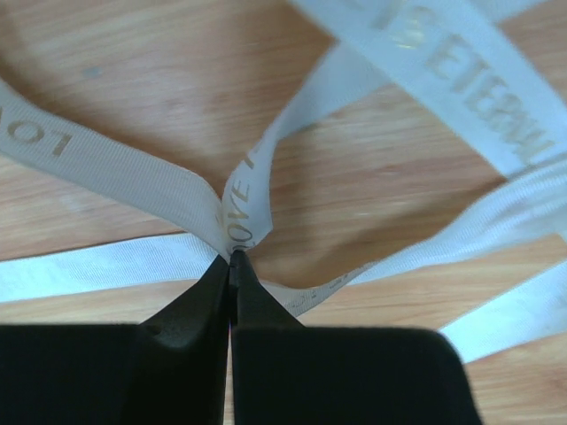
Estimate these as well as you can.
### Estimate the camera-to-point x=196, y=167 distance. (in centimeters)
12.8

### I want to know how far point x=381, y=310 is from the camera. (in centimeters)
17.0

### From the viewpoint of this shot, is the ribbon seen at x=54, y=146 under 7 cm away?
No

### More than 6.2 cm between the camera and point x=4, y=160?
Yes

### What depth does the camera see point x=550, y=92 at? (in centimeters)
11.4

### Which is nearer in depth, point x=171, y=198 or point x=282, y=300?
point x=171, y=198

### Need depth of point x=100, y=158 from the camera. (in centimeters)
12.3

